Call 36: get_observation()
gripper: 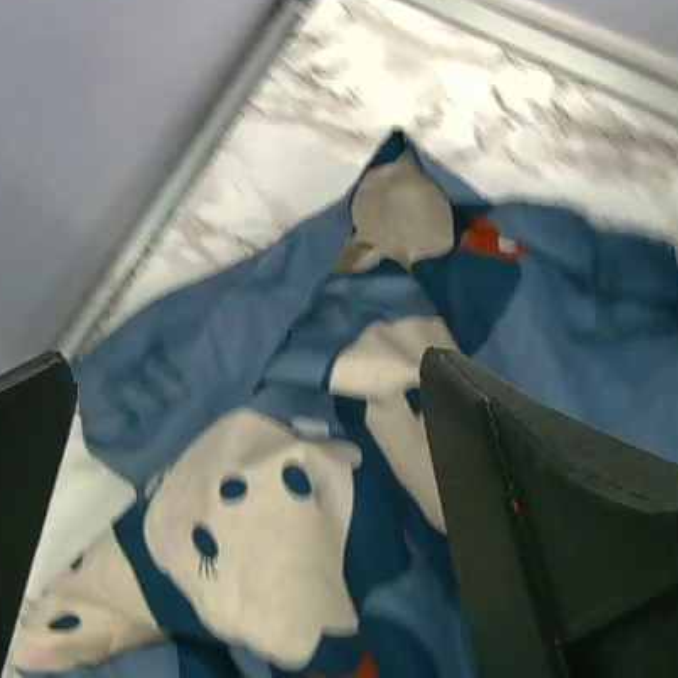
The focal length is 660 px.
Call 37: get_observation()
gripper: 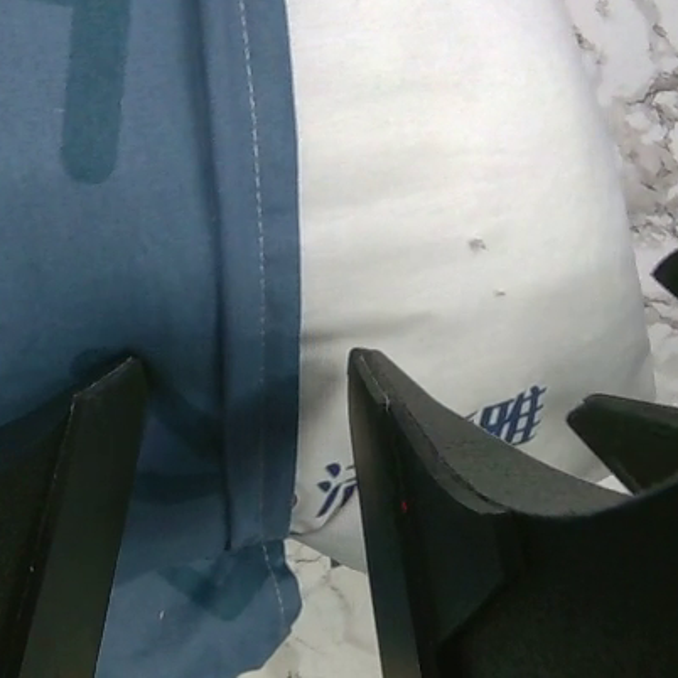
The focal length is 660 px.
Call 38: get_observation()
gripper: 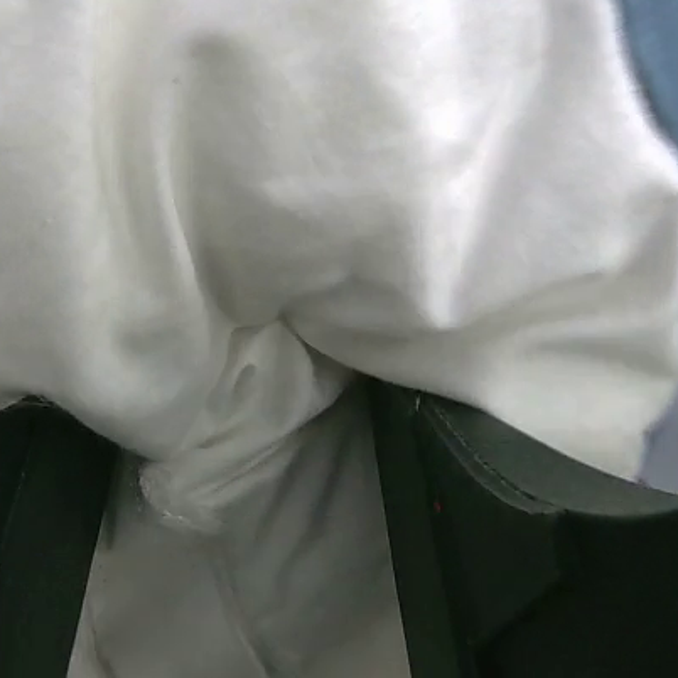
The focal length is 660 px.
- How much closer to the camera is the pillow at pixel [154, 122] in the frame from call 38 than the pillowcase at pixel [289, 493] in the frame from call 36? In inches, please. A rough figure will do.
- 9 inches.
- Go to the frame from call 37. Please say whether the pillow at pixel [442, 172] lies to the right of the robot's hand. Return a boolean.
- True
